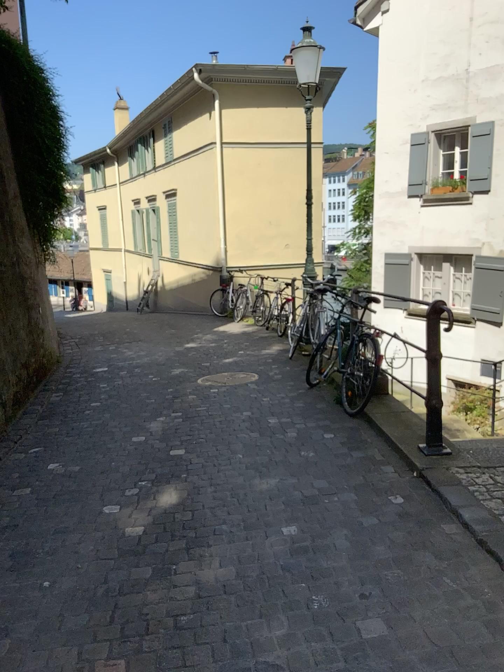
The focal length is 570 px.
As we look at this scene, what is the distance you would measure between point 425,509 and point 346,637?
106 cm

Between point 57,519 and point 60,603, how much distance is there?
0.82 meters

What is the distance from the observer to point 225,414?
4.94 m

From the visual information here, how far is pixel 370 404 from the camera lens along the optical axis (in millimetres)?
4797

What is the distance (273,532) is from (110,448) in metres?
1.83

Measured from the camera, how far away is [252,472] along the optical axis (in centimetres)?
356

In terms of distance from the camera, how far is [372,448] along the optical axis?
3.84 metres

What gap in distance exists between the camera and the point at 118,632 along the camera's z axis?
2.12 m

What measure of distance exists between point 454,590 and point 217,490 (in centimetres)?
149

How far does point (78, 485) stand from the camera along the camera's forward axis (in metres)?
3.54

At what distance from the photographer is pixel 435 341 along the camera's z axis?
11.2 ft

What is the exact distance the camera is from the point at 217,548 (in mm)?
2676

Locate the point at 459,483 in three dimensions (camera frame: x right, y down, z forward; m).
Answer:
(1.14, 0.82, 3.12)

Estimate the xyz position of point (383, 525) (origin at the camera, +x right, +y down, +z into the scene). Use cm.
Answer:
(64, 94, 277)

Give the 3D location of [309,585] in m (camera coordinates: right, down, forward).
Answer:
(0.23, 1.04, 2.33)

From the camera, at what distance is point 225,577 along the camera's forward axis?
2.43 metres
